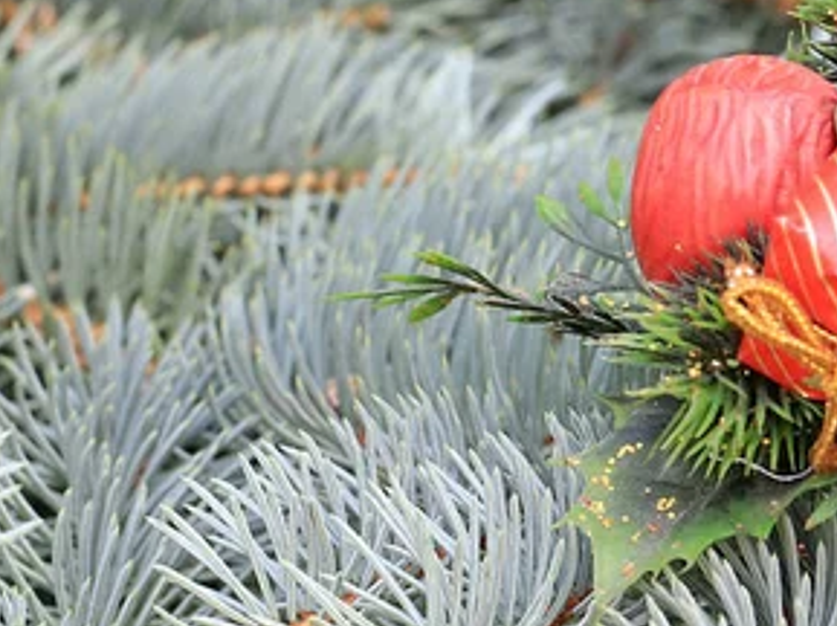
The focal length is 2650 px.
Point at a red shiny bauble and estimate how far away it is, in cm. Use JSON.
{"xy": [725, 157], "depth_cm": 28.9}
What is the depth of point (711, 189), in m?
0.29
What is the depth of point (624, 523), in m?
0.28
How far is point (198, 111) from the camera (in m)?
0.39
